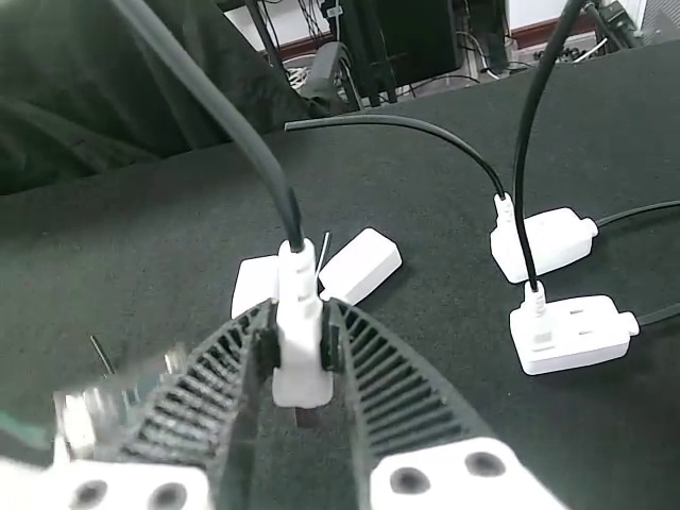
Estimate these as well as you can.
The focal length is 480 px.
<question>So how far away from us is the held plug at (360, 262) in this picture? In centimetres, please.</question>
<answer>29.7</answer>
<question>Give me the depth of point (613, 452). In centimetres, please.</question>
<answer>21.0</answer>
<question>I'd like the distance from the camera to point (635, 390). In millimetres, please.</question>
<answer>222</answer>
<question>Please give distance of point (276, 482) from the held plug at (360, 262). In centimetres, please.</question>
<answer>13.0</answer>
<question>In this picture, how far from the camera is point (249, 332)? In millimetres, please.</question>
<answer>114</answer>
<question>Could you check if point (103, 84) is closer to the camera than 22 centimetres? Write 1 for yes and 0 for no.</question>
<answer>0</answer>
